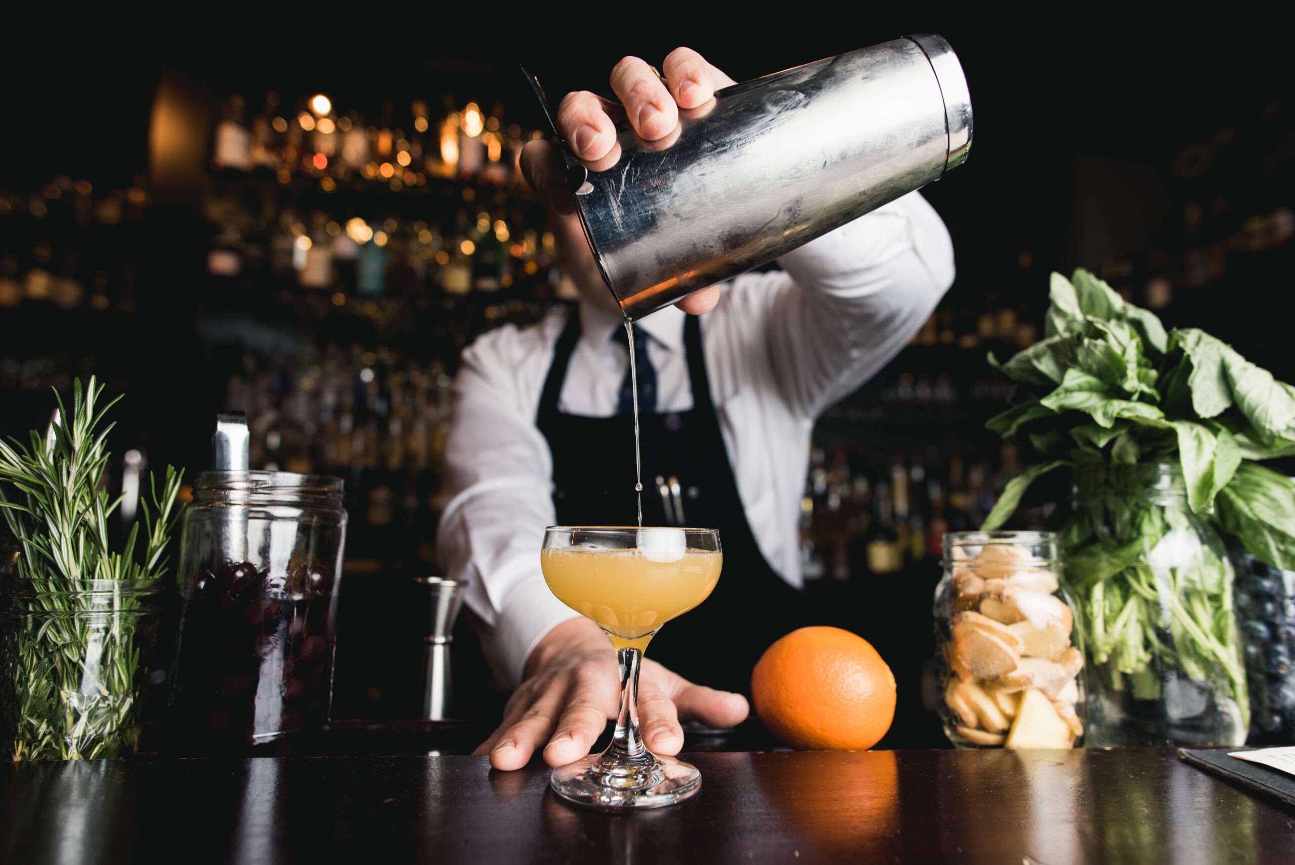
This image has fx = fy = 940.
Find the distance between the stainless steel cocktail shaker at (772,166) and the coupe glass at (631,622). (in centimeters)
24.2 cm
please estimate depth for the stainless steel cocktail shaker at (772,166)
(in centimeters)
47.6 cm
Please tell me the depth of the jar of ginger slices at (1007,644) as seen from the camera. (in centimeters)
50.7 cm
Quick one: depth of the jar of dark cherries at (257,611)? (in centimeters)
49.7 cm
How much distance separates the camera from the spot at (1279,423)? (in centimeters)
51.2 cm
